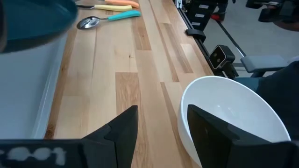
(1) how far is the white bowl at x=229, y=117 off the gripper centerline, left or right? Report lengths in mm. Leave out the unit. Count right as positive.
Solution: 124
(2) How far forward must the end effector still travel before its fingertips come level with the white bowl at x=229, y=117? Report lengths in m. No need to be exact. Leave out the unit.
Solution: 0.13
